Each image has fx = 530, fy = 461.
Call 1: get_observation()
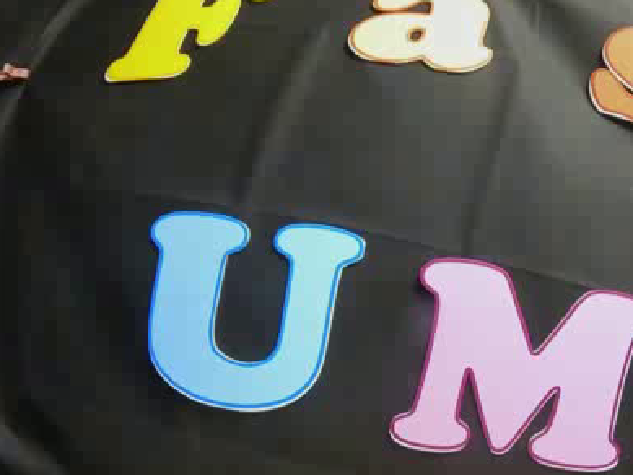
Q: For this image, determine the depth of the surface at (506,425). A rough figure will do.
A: 27 inches.
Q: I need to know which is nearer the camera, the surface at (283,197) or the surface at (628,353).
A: The surface at (628,353).
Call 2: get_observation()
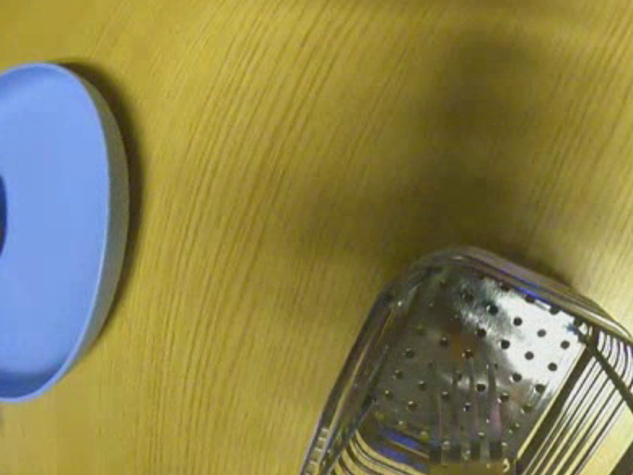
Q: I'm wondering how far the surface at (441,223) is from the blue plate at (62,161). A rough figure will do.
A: 8 inches.
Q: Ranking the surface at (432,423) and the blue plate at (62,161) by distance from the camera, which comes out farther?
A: The blue plate at (62,161).
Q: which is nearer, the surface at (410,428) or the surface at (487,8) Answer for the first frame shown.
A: The surface at (410,428).
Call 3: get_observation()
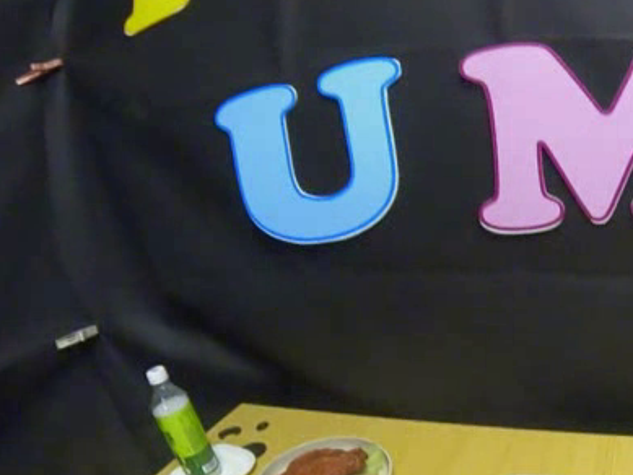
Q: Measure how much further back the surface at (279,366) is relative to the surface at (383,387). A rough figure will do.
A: 6 inches.
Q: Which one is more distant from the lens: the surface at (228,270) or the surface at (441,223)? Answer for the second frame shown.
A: The surface at (228,270).
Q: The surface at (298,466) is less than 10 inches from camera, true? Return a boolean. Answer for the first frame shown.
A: False
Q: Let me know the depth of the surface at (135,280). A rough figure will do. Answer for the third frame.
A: 47 inches.
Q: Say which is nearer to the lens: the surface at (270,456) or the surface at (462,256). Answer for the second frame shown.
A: The surface at (462,256).
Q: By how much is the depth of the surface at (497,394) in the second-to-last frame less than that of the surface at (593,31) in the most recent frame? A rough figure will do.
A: 17 inches.
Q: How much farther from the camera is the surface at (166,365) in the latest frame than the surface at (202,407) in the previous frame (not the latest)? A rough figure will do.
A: 36 inches.
